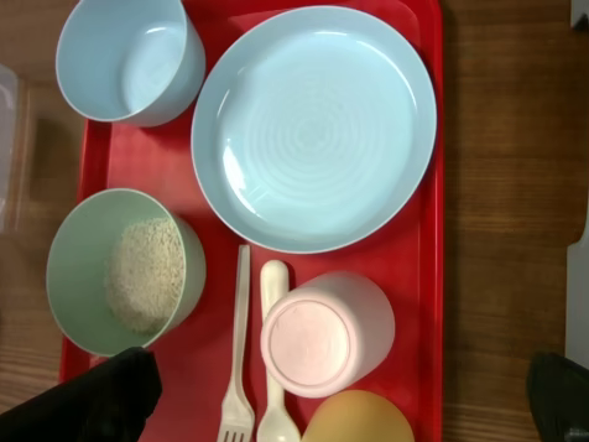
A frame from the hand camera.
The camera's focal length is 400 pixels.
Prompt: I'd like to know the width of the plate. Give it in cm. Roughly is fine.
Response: 19 cm.

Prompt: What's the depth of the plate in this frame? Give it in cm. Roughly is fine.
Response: 31 cm.

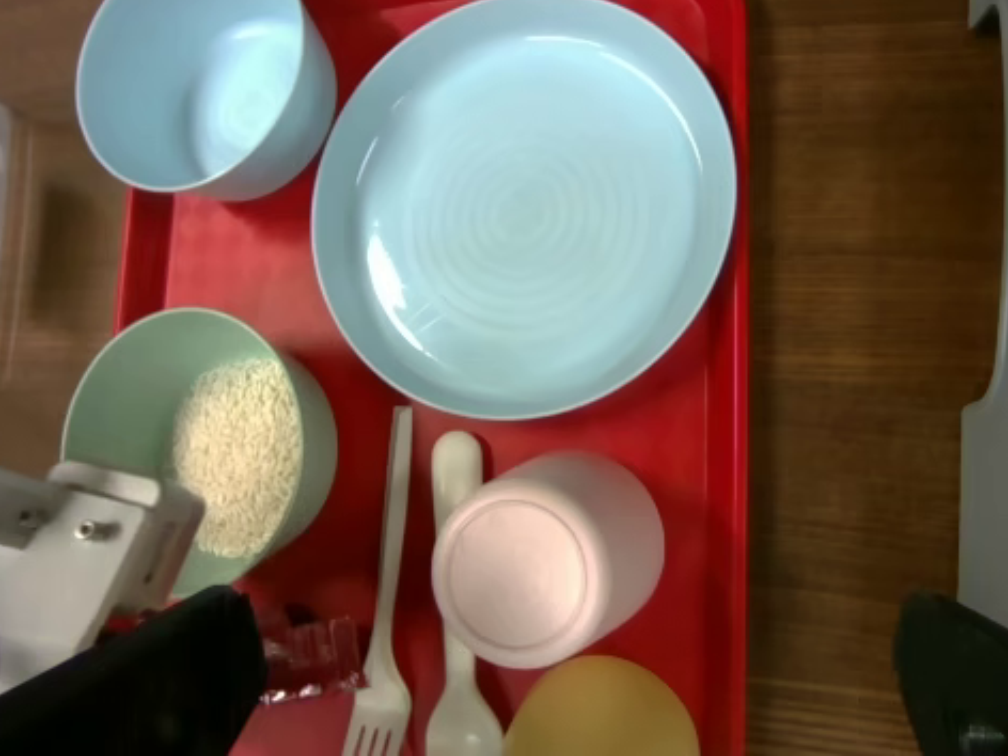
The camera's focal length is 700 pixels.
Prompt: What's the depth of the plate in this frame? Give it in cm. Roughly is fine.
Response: 31 cm.

